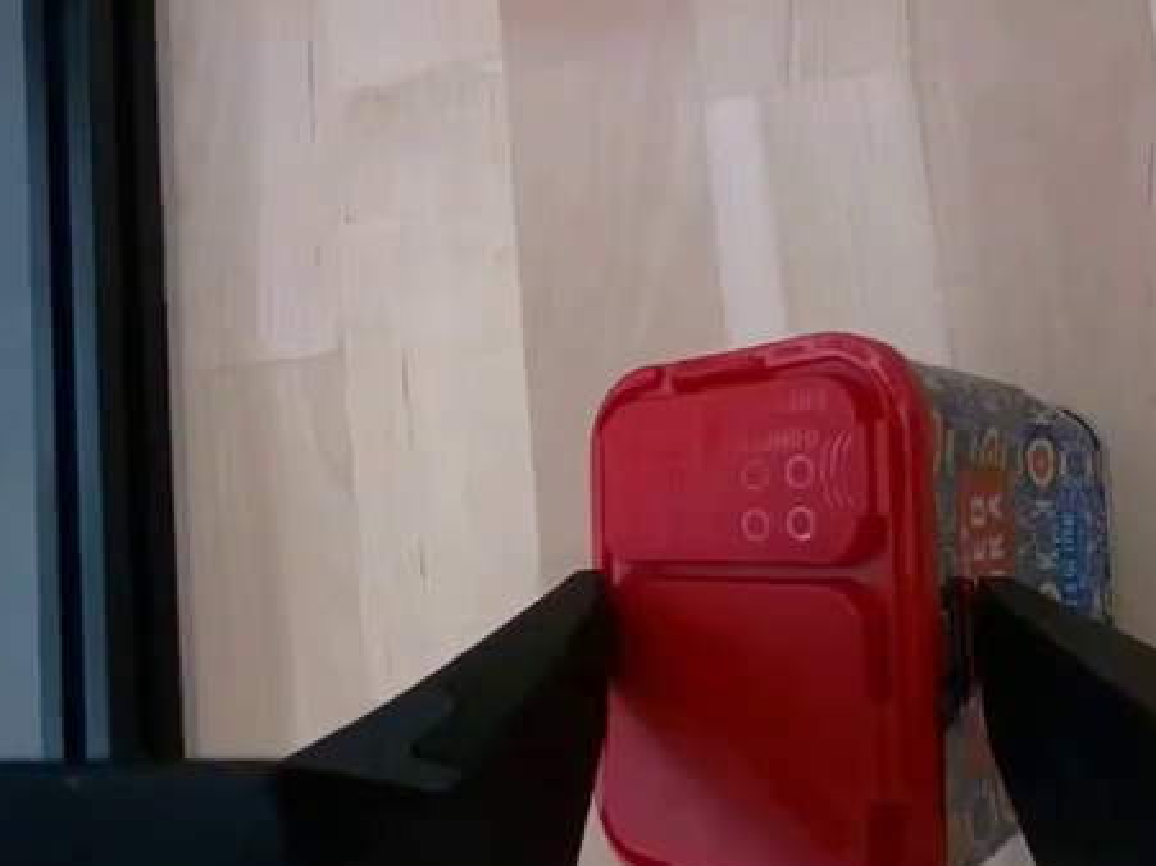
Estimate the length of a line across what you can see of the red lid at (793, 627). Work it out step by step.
Actual size ≈ 3.8 cm
Opposite edges: (622, 631), (937, 624)
Apparent size = √((937 - 622)² + (631 - 624)²) = 315 px
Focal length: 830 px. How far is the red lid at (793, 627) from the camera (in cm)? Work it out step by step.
Distance from the camera = focal length × actual size / apparent size = 830 × 3.8 / 315 = 10.0 cm
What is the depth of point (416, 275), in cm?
19.5
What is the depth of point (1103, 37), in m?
0.166
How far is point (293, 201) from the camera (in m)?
0.203
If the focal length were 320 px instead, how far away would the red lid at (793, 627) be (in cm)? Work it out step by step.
Distance from the camera = focal length × actual size / apparent size = 320 × 3.8 / 315 = 3.9 cm
